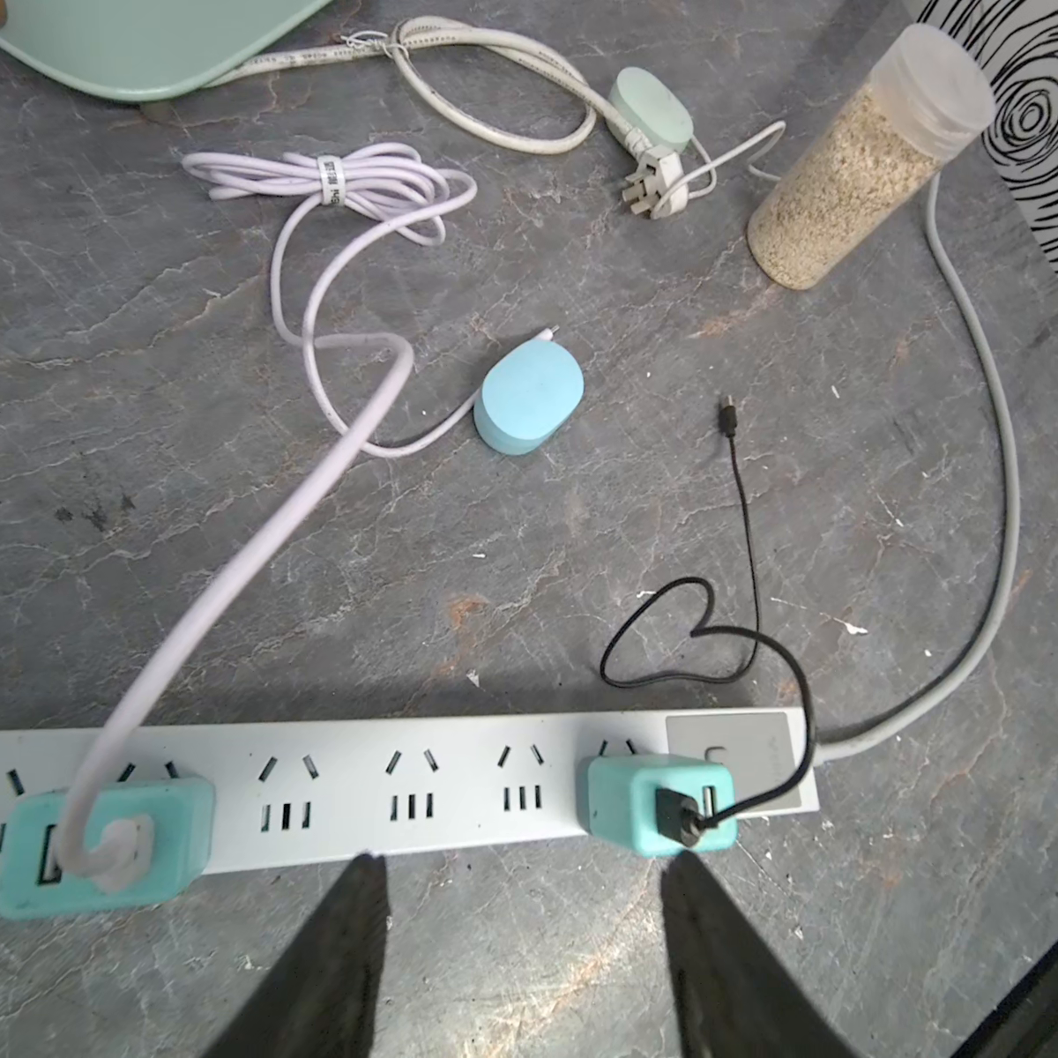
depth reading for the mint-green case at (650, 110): 14.8 inches.
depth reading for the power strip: 8.1 inches.
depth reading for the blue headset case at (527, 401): 11.2 inches.
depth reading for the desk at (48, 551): 8.8 inches.
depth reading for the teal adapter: 6.2 inches.
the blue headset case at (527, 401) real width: 1.7 inches.
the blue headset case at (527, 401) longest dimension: 2.5 inches.
